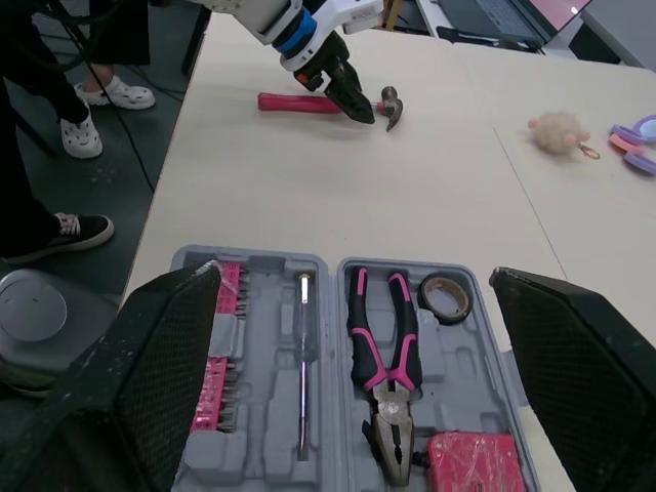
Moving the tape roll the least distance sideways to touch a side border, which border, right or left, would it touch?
right

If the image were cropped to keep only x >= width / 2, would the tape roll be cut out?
no

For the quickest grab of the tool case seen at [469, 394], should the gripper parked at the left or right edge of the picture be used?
right

